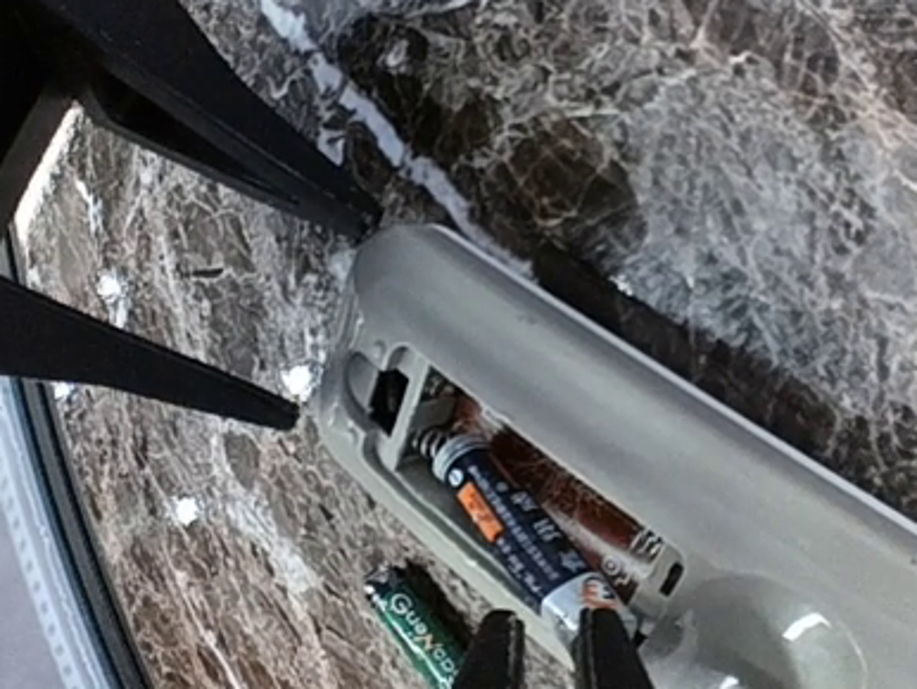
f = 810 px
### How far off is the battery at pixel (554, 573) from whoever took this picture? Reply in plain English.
Roughly 10.3 centimeters.

